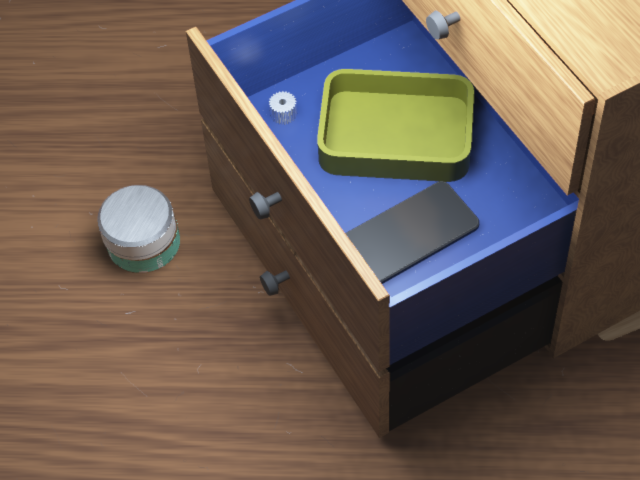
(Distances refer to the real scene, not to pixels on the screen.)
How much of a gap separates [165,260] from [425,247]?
1.113 feet

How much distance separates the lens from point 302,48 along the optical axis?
1578 mm

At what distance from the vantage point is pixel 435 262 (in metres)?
1.461

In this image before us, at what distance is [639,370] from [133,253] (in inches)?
22.48

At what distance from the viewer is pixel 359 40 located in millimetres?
1621

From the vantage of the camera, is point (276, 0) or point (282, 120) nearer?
point (282, 120)

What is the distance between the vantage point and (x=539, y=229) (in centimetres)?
135.2

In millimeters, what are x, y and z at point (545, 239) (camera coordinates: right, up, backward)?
(216, 0, -1375)

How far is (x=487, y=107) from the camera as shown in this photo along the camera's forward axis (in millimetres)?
1566

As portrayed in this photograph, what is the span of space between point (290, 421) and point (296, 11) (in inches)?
17.22

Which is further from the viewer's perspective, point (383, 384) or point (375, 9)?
point (375, 9)

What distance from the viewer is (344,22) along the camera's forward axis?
1582mm

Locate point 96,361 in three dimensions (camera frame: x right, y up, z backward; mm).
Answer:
(-247, -134, -1591)

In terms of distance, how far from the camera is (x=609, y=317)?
1.569m

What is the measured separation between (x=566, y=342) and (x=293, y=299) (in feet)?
0.987

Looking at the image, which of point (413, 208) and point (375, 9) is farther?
point (375, 9)

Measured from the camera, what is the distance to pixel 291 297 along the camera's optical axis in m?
1.587
